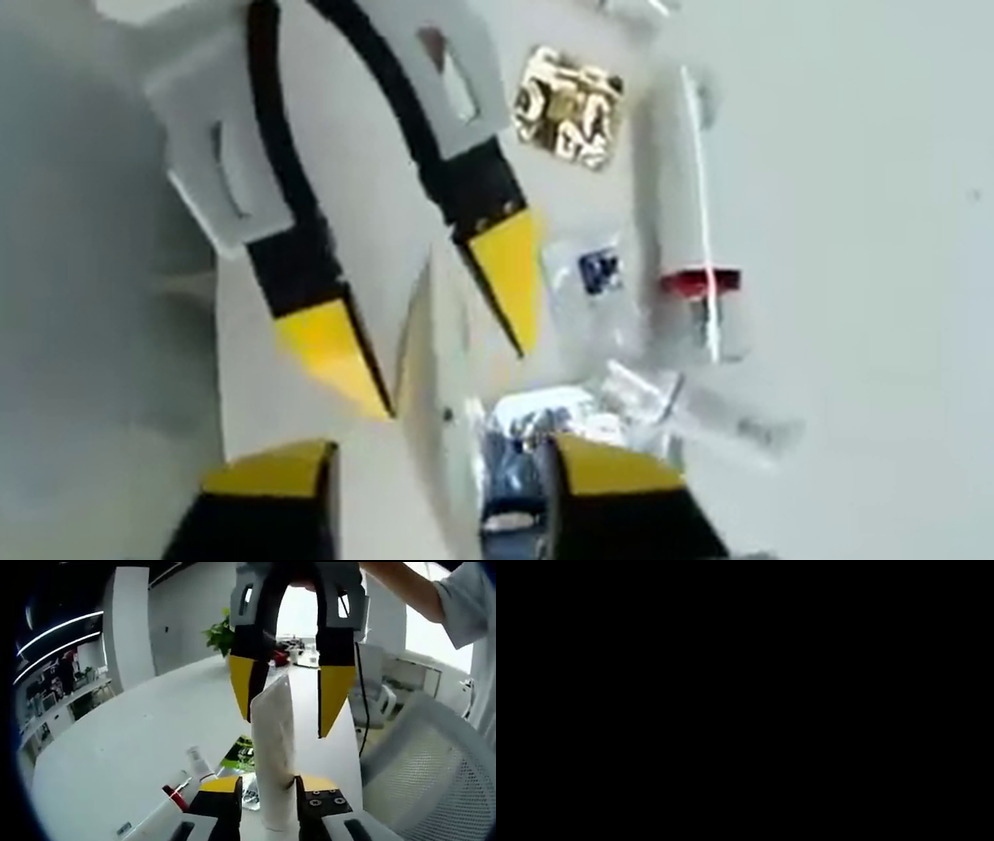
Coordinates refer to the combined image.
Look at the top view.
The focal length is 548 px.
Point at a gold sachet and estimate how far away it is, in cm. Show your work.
Location: (571, 108)
Edge pixels: (518, 88), (622, 129)
Apparent size = √((622 − 518)² + (129 − 88)²) = 112 px
Physical size ≈ 6.6 cm
Distance = focal length × physical size / apparent size = 548 × 6.6 / 112 = 32.3 cm
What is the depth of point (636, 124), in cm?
31.0
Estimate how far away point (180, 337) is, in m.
0.280
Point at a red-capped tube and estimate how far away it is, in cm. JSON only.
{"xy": [693, 214], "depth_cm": 26.8}
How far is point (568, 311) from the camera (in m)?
0.275
